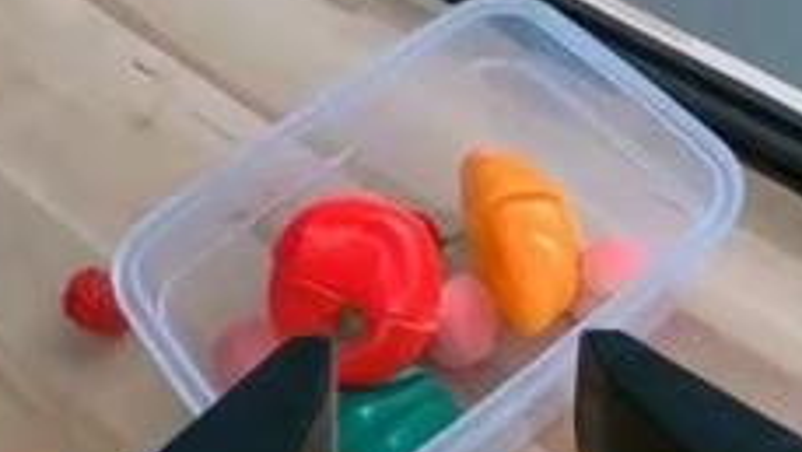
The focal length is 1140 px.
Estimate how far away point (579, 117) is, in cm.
39.2
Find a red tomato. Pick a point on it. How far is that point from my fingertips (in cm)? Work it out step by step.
Where the fingertips would meet: pixel (473, 378), depth: about 10.9 cm
Red tomato: pixel (358, 254), depth: about 35.8 cm
Ahead = object depth - fingertip depth = 35.8 - 10.9 = 24.9 cm
Right of the fingertips: about -1.2 cm
Down from the fingertips: about 0.3 cm
Straight-line distance = sqrt(ahead^2 + right^2 + down^2) = sqrt(24.9^2 + (-1.2)^2 + 0.3^2) = 24.9 cm
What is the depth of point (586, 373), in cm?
9.8
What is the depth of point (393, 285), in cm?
35.5
